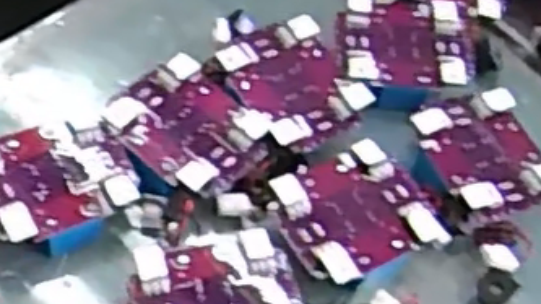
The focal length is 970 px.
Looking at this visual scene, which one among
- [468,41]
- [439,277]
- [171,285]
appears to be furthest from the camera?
[468,41]

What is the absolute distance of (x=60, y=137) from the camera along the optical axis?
0.628 m

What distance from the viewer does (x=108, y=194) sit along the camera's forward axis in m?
0.603

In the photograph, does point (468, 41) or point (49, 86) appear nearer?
point (49, 86)

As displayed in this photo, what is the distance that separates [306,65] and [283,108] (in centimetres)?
4.0

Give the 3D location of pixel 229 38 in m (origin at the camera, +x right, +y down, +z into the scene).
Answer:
(-0.029, -0.082, 0.696)

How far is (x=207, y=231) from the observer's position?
629 mm

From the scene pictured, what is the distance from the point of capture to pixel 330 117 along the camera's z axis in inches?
26.55

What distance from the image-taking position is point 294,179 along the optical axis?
638 mm

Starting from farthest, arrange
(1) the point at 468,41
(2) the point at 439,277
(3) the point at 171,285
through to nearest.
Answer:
1. (1) the point at 468,41
2. (2) the point at 439,277
3. (3) the point at 171,285

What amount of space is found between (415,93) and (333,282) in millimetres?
168

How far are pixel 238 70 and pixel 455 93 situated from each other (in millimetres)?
158

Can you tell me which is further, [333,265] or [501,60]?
[501,60]

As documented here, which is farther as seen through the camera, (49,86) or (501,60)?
(501,60)

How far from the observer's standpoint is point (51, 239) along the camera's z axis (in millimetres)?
599

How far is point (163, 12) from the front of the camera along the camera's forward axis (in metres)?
0.747

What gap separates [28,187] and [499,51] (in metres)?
0.377

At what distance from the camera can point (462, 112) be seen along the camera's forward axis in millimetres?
695

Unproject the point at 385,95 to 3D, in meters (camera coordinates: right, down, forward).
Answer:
(0.082, -0.041, 0.703)

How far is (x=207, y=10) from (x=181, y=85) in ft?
0.355

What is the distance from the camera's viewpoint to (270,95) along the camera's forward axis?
2.221ft

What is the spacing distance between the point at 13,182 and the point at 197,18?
21.9 cm

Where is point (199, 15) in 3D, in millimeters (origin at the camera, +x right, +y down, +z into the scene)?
(-55, -106, 751)
